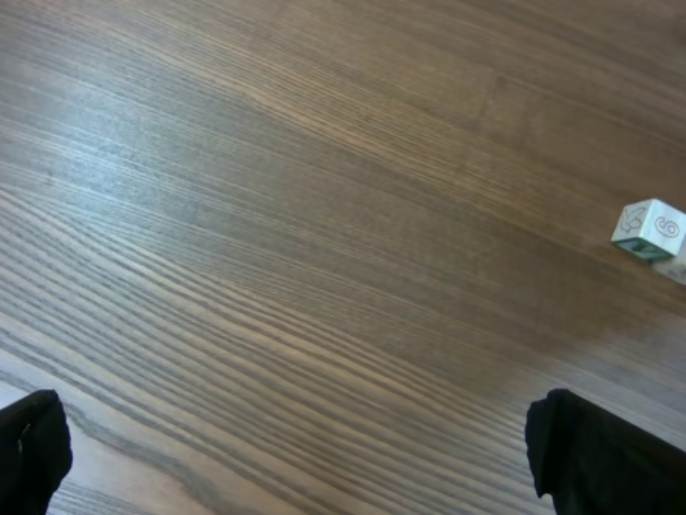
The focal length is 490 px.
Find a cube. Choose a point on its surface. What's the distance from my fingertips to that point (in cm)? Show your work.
Where the fingertips would meet: pixel (300, 417), depth ≈ 9.5 cm
Cube: pixel (653, 224), depth ≈ 32.8 cm
Forward = object depth - fingertip depth = 32.8 - 9.5 = 23.3 cm
Right of the fingertips ≈ 23.5 cm
Down from the fingertips ≈ -4.7 cm
Straight-line distance = √(forward² + right² + down²) = √(23.3² + 23.5² + (-4.7)²) = 33.4 cm
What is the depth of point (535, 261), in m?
0.35
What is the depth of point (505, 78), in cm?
36.6
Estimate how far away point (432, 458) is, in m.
0.32
